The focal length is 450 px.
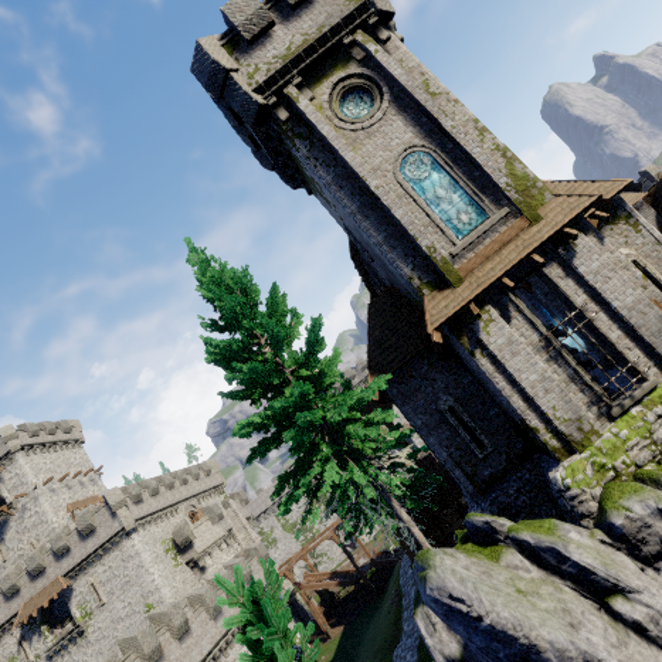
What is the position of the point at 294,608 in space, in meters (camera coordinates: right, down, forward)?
(-3.80, 30.16, 51.56)

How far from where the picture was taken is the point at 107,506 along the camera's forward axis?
45.1 metres

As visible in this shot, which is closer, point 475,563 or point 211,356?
point 475,563

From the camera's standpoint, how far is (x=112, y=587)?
4439 cm

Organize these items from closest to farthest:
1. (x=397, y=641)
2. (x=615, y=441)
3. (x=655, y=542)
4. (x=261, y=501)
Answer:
(x=655, y=542) → (x=615, y=441) → (x=397, y=641) → (x=261, y=501)

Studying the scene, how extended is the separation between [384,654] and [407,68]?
3530 cm

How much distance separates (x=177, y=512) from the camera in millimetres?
52039

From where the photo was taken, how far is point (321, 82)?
56.4 ft

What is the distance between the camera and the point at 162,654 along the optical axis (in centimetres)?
2769

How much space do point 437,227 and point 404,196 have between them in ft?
5.46

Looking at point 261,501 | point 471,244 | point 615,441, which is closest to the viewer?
point 615,441

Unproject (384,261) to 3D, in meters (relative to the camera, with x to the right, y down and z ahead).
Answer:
(2.08, -2.67, 16.85)

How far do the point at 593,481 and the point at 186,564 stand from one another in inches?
1783

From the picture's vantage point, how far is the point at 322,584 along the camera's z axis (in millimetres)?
48667

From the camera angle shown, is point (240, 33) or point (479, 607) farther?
point (240, 33)

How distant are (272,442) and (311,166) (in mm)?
10126

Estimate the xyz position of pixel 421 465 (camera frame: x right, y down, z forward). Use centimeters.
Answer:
(778, 1120, 3836)

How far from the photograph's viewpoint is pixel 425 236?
15132mm

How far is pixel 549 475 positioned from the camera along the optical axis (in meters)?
13.9

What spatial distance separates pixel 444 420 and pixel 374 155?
407 inches

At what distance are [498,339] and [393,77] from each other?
10.3 meters

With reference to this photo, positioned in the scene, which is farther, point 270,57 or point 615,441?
point 270,57

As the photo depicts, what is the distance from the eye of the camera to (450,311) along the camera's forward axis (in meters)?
14.6
